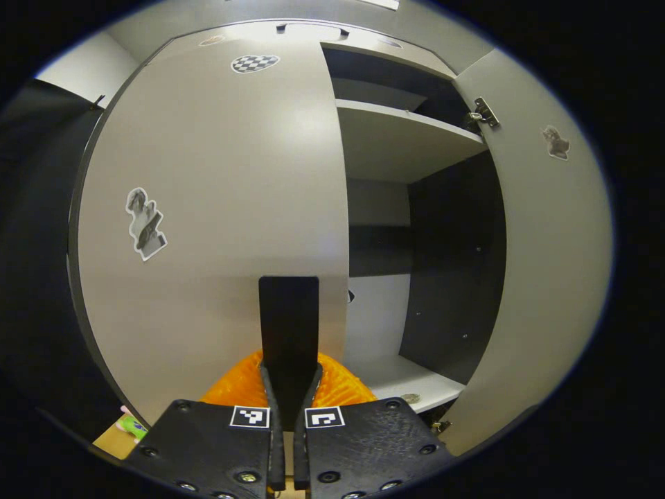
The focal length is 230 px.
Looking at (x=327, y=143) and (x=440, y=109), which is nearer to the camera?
(x=327, y=143)

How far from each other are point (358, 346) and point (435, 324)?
0.612 ft

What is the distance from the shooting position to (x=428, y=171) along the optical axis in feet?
1.24

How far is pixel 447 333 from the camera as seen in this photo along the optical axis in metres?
0.34

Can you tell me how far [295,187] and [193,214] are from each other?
7.7 cm

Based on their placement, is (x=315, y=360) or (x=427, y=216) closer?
(x=315, y=360)

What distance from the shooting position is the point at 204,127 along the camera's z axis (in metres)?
0.13

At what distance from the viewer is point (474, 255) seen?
29.3 cm

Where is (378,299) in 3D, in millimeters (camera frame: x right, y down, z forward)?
(104, 124, 471)

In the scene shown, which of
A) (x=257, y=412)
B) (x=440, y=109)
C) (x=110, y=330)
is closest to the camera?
(x=257, y=412)

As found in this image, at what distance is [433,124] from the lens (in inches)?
8.25

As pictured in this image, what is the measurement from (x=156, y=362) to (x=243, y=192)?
182 millimetres

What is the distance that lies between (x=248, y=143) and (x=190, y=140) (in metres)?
0.05

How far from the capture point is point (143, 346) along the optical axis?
120mm

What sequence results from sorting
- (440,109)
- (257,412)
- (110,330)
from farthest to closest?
(440,109)
(110,330)
(257,412)

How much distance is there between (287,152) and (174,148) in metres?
0.10

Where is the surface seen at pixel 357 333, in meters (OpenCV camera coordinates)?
(0.063, 0.212, 0.463)

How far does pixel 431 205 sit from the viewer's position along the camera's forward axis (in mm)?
402

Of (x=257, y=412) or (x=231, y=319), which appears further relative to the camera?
(x=231, y=319)

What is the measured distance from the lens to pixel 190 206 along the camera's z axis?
132mm

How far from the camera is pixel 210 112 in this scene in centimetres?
13.5

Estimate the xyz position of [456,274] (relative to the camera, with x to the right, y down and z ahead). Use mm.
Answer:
(215, 47, 337)

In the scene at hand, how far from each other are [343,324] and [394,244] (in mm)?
351
